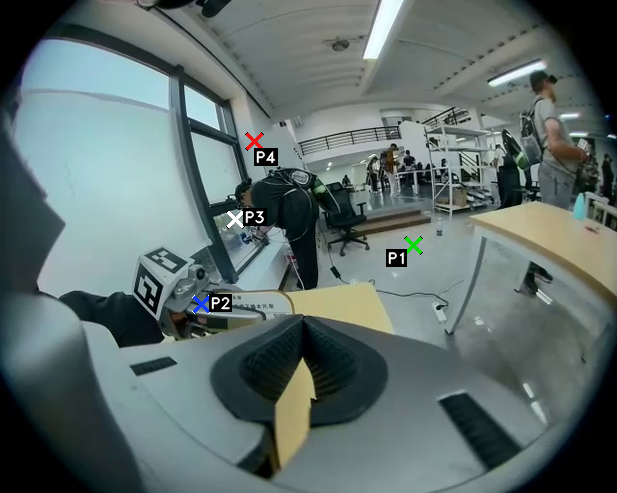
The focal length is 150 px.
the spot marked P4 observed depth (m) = 1.56
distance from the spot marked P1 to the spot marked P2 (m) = 2.24
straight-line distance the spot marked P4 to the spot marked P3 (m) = 1.03
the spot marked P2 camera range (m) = 0.17
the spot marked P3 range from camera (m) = 1.61
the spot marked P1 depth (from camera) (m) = 1.71
